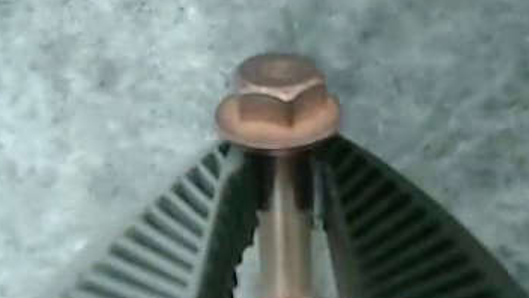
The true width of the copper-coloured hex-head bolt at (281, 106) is 0.8 in.
